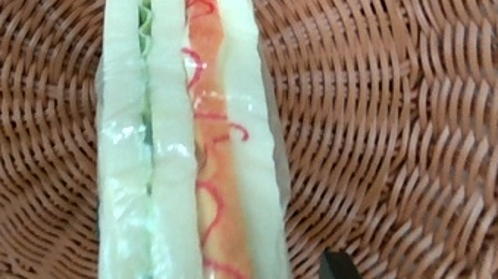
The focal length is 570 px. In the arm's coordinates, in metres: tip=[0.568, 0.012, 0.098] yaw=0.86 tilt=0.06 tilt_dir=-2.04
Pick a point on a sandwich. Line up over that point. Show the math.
Sandwich: pixel (187, 188)
Going straight down, the gripper lands at: (155, 260)
Error right in the image: about 0.010 m
Error up in the image: about 0.024 m
Image right, in the arm's axes = (cos(yaw), sin(yaw)) = (cos(0.86), sin(0.86)) = (0.652, 0.758)
Image up, in the arm's axes = (-sin(yaw), cos(yaw)) = (-0.758, 0.652)
Move = error right * image right + error up * image up = 0.010 * (0.652, 0.758) + 0.024 * (-0.758, 0.652) = (-0.012, 0.023) m
New position = tip + move = (0.568, 0.012) + (-0.012, 0.023) = (0.556, 0.035) m
Length of the move = sqrt((-0.012)^2 + 0.023^2) = 0.026 m
Lined up before moving (within 0.02 m)? 0.026 >= 0.02, so no
